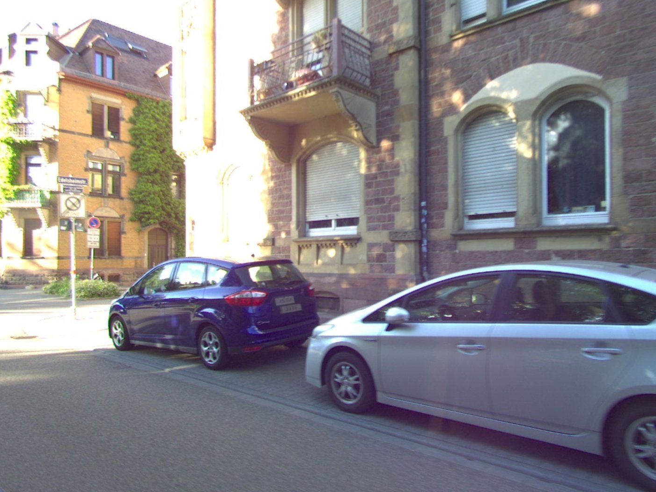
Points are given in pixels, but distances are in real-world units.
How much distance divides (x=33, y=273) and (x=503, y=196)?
87.2 ft

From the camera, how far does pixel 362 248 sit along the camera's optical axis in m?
9.14

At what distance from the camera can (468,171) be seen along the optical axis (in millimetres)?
8115

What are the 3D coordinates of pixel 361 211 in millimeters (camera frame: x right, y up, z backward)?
(677, 661, -9176)

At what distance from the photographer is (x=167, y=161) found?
30.4 metres

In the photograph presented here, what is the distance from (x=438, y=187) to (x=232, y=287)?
13.3 feet

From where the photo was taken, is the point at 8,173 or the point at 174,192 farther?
the point at 174,192

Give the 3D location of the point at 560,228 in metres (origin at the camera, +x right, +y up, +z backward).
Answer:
(3.46, 0.25, -6.77)

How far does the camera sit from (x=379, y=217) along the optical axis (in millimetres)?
8875

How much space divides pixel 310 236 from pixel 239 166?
138 inches

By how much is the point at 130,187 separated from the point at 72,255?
5.14m

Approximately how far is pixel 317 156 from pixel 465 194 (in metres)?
3.59

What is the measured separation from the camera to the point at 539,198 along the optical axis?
23.5 ft

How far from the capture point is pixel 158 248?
3062cm

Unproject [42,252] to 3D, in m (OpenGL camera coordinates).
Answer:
(-15.48, -0.32, -26.29)

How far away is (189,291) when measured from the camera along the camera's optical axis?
7010 millimetres

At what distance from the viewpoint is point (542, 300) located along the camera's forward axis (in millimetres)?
4199

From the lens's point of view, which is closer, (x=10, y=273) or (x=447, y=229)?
(x=447, y=229)

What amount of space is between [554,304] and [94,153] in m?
28.7

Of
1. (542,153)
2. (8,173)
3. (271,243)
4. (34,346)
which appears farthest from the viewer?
(8,173)

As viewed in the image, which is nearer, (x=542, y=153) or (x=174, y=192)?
(x=542, y=153)

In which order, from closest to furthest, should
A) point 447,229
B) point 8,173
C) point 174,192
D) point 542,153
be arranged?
point 542,153, point 447,229, point 8,173, point 174,192

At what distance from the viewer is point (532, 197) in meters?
7.18
